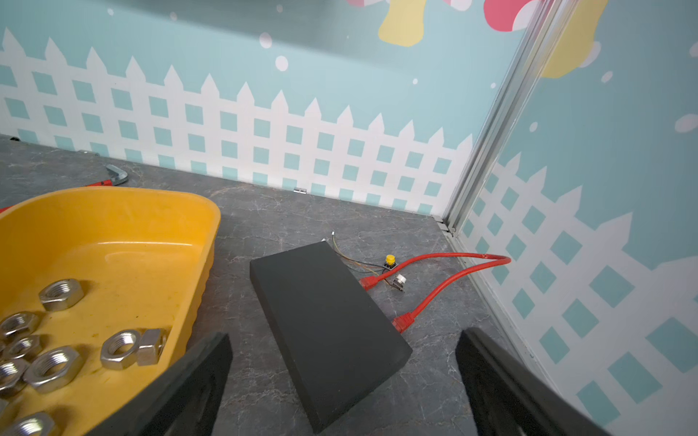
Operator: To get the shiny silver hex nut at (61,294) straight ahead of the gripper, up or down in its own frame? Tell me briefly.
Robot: It's down in the gripper's frame.
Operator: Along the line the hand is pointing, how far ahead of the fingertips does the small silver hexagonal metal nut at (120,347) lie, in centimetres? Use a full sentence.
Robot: The remaining forward travel before the fingers are even with the small silver hexagonal metal nut at (120,347) is 6.6 cm.
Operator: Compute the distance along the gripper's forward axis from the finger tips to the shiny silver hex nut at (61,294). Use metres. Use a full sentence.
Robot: Depth-wise, along the approach, the shiny silver hex nut at (61,294) lies in front of the fingers by 0.101 m.
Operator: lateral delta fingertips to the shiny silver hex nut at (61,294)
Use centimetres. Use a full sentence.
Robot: The lateral offset of the shiny silver hex nut at (61,294) from the gripper fingertips is 25.5 cm left.
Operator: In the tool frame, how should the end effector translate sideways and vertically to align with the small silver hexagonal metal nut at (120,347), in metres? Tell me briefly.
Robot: Shift 0.180 m left and 0.089 m down.
